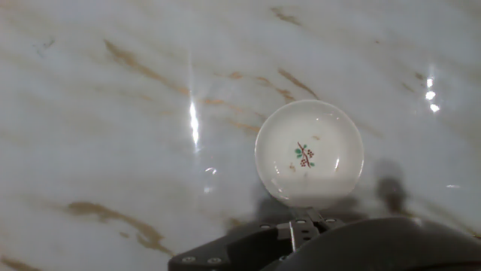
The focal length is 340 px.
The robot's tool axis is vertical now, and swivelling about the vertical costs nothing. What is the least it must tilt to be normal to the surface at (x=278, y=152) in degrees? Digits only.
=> 10
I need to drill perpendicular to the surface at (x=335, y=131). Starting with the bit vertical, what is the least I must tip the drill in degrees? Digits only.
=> 23
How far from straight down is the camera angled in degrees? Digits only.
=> 5
